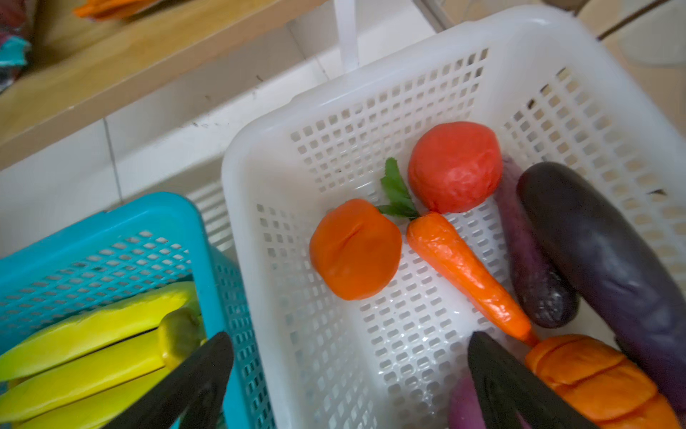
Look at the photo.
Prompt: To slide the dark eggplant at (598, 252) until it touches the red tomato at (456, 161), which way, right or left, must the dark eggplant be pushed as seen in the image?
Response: left

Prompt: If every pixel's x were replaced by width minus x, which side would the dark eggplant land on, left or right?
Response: left

